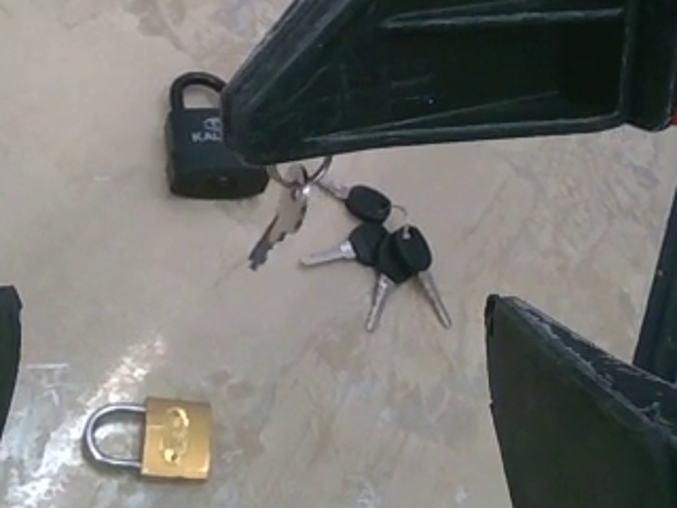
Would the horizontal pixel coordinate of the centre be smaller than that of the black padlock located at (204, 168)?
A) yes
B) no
B) no
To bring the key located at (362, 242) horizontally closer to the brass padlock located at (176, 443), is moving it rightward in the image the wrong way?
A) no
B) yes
B) yes
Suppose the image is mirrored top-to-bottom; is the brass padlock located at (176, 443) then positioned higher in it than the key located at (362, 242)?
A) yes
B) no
A) yes
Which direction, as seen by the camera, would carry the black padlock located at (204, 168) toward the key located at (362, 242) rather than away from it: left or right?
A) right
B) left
A) right
